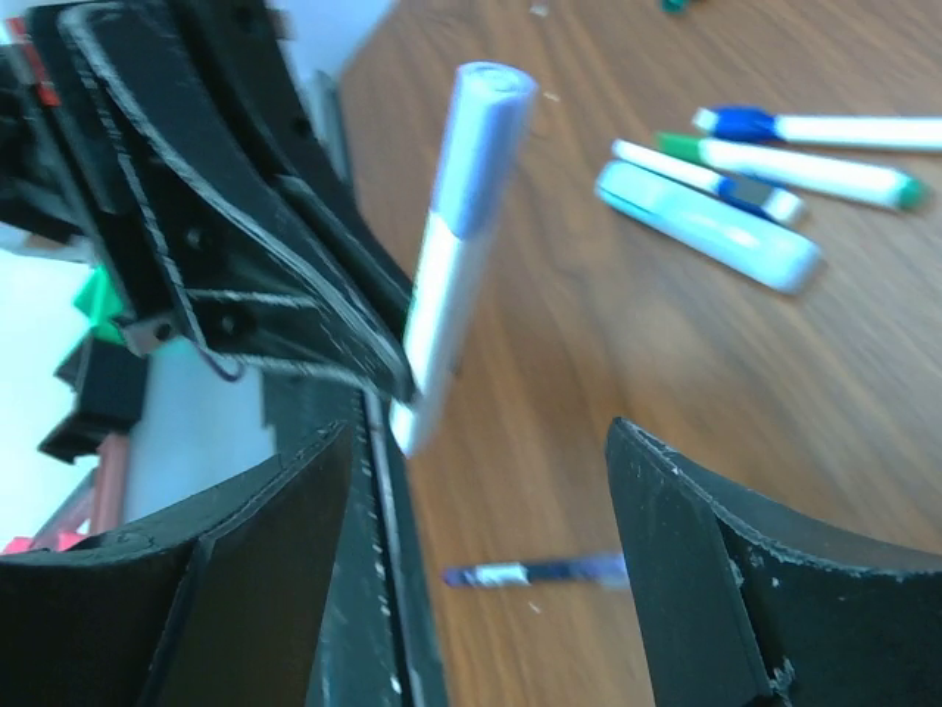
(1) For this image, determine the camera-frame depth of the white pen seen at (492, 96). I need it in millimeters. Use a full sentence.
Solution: The camera sees the white pen seen at (492, 96) at a depth of 95 mm.
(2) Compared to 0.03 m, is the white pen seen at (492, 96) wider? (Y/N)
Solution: N
